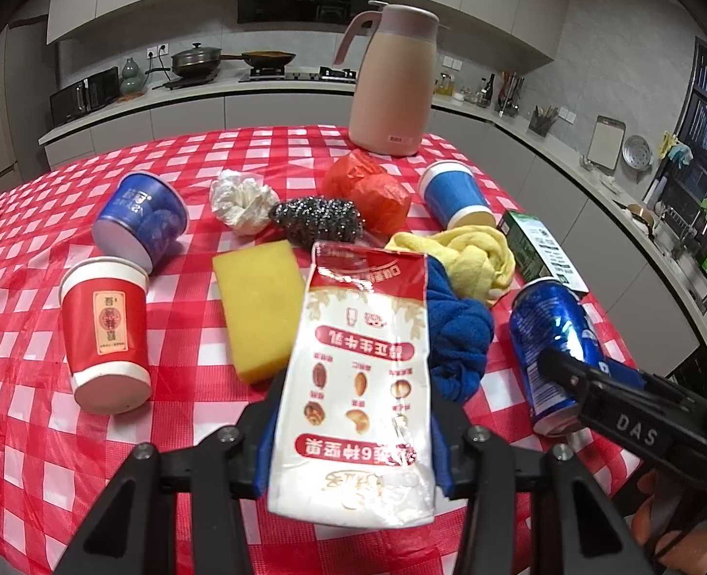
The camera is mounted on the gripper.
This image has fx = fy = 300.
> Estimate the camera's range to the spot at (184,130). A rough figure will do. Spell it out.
One thousand two hundred sixty-four millimetres.
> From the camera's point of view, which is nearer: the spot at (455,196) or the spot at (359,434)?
The spot at (359,434).
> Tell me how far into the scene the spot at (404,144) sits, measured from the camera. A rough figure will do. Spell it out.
Four hundred thirty-one millimetres.
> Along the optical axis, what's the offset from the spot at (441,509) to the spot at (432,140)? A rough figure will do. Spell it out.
Four hundred forty-one millimetres.
